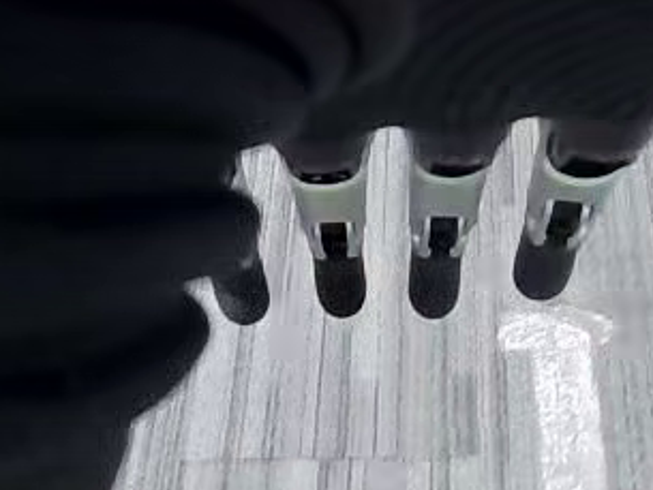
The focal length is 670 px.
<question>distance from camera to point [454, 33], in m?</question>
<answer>0.082 m</answer>
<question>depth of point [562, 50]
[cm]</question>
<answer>8.8 cm</answer>
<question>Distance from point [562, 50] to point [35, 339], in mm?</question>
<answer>69 mm</answer>
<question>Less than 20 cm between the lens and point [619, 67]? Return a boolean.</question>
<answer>True</answer>
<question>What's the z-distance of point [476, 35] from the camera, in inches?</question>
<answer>3.3 in</answer>
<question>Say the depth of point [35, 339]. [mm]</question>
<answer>64 mm</answer>
